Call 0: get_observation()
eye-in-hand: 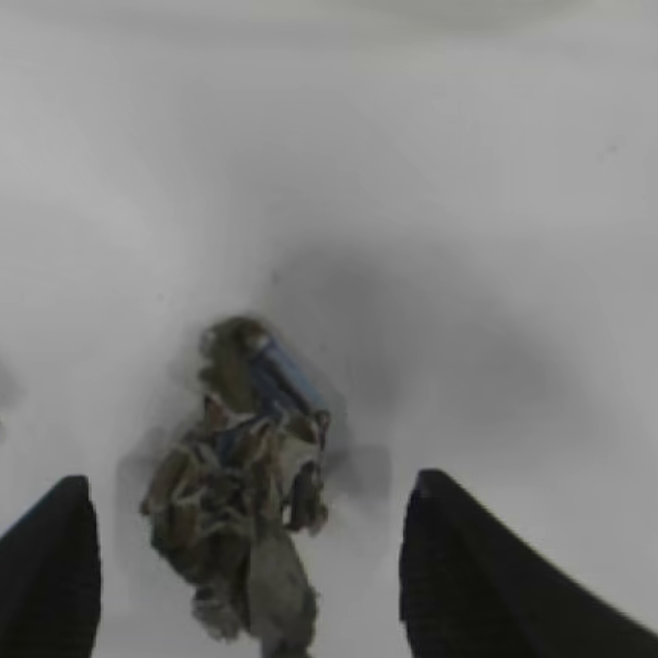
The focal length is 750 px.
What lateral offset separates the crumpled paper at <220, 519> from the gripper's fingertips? 4 millimeters to the left
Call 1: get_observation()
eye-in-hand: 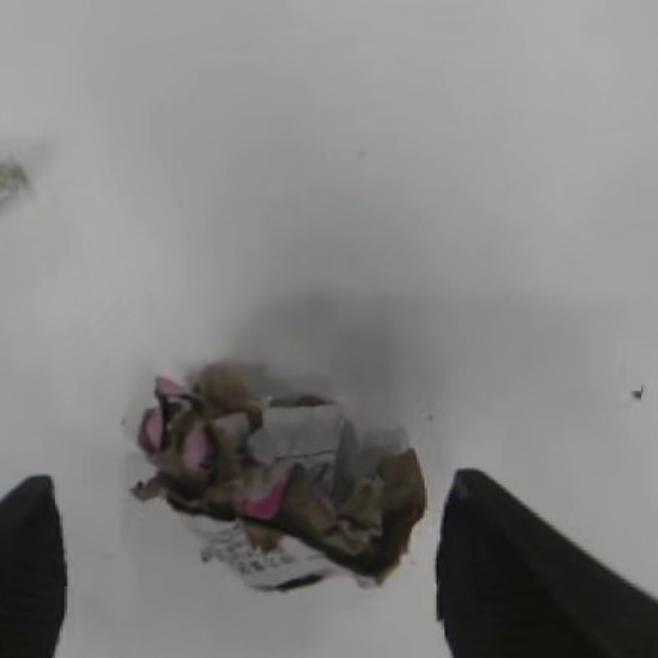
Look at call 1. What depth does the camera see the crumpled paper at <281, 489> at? 128 millimeters
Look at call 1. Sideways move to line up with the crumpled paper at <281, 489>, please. 6 millimeters to the right
